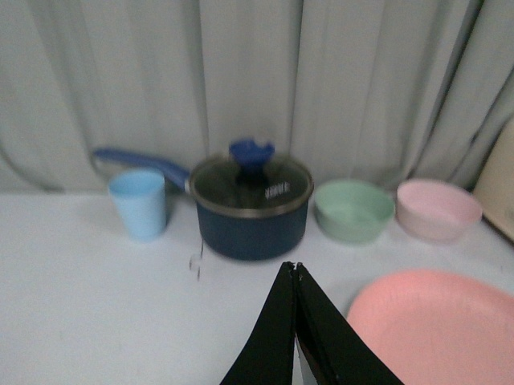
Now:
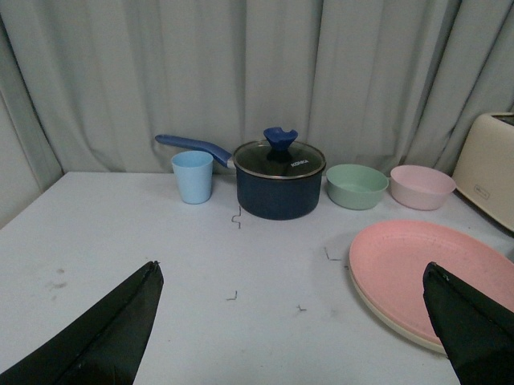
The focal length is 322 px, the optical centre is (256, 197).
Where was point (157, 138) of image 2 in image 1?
[94, 154]
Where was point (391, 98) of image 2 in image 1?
[400, 96]
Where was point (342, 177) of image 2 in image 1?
[335, 200]
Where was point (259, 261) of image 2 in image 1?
[220, 336]
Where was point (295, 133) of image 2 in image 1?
[272, 148]
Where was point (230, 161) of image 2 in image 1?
[187, 185]
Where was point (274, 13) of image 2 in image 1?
out of view
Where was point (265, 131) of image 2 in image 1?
[232, 147]
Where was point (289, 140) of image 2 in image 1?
[264, 158]
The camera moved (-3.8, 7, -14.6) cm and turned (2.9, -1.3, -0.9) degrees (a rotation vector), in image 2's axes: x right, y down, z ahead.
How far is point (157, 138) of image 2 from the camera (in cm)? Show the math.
In image 1: (94, 154)
Lens distortion: small
Without the rotation = (94, 154) rotated by (-2.9, 1.3, 0.9) degrees = (104, 168)
Shift in x = 104 − 157 = -53 px
Pixels from centre = 104 − 256 = -152 px
Depth = (focal length × move right − pixels from centre × move ahead) ÷ shift = (322 × (-3.8) − (-152) × (-14.6)) ÷ (-53) = (-1223.6 − 2219.2) ÷ (-53) = -3442.8 ÷ (-53) = 65.0 cm
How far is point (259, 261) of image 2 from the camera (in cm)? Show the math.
In image 1: (220, 336)
Lens distortion: small
Without the rotation = (220, 336) rotated by (-2.9, 1.3, 0.9) degrees = (224, 355)
Shift in y = 355 − 261 = 94 px
Pixels from centre = 355 − 197 = 158 px
Depth = (focal length × move down − pixels from centre × move ahead) ÷ shift = (322 × 7 − 158 × (-14.6)) ÷ 94 = (2254 − (-2306.8)) ÷ 94 = 4560.8 ÷ 94 = 48.5 cm
